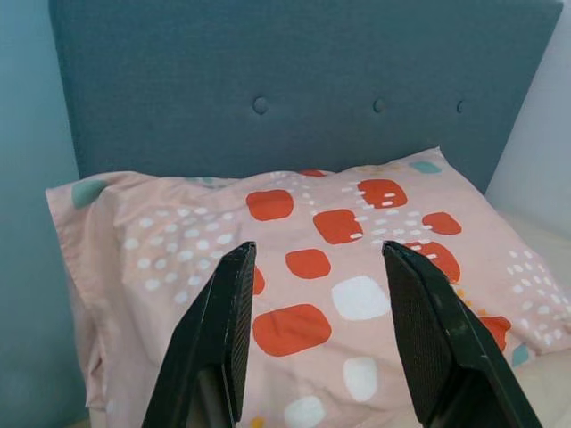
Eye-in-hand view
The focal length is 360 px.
**Say the depth of the spot at pixel 451,20.**
About 0.612 metres.

**Given 1.1 metres, is the spot at pixel 281,20 nearer the camera than that? Yes or no?**
Yes.

**I'm wondering how far the spot at pixel 163,389 is from the spot at pixel 66,44.**
About 0.430 metres.

**how far is the spot at pixel 281,20 from the spot at pixel 252,413 in real life**
About 0.455 metres.

**How far into the scene is the spot at pixel 163,389, counting from the camera?**
About 0.064 metres.

**Seen from the camera, which is farther off, the spot at pixel 463,218 or the spot at pixel 66,44?**
The spot at pixel 463,218.

**For this image, determine the depth of the spot at pixel 137,304.**
About 0.370 metres.

